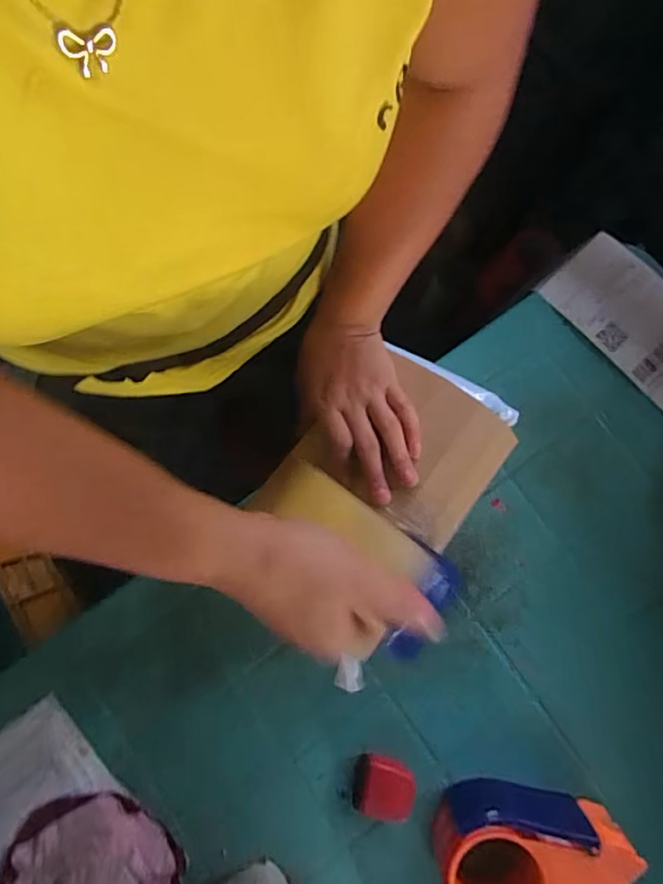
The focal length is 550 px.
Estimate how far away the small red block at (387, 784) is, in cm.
49.1
